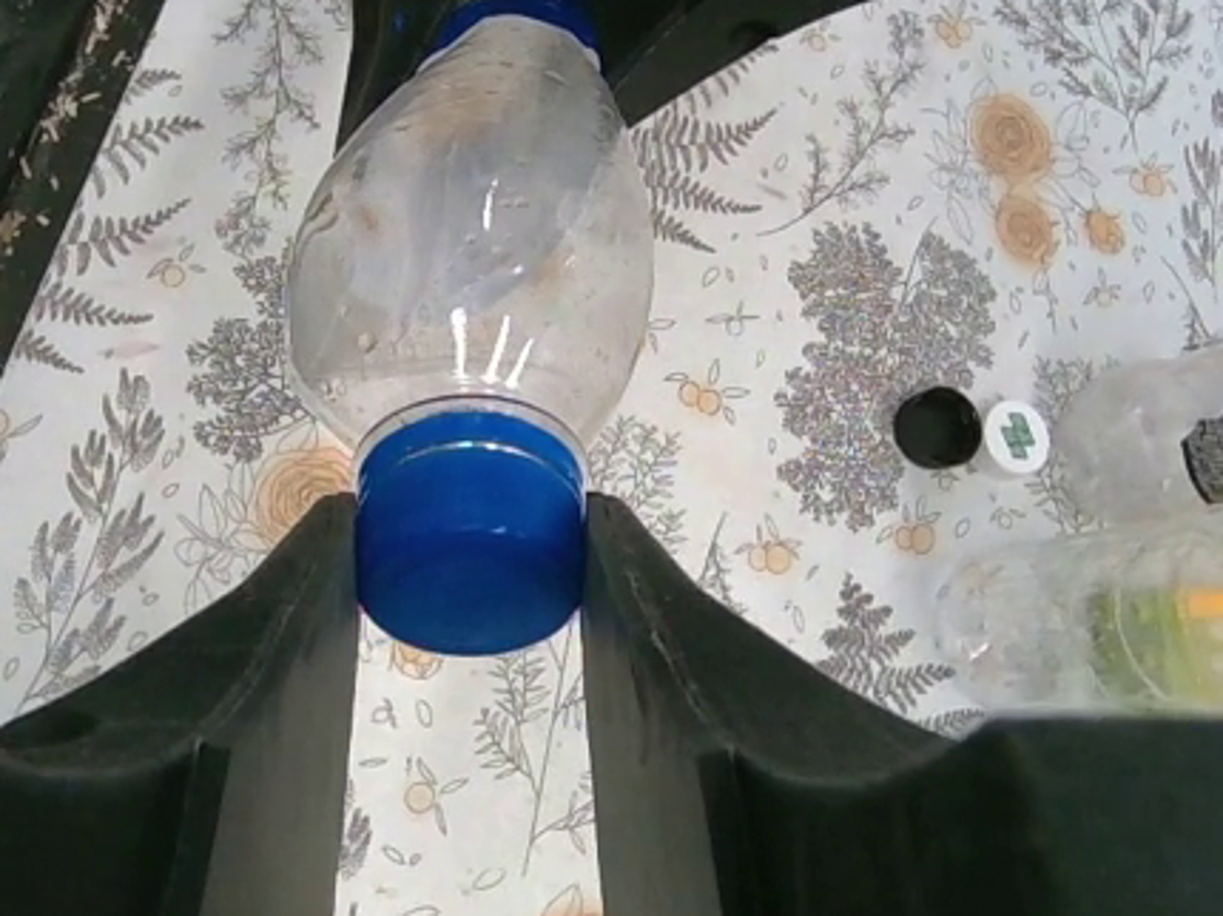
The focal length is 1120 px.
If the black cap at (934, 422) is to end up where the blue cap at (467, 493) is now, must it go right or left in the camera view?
left
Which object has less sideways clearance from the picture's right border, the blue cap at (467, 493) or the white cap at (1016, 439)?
the white cap
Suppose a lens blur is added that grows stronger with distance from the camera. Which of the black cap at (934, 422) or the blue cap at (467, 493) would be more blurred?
the black cap
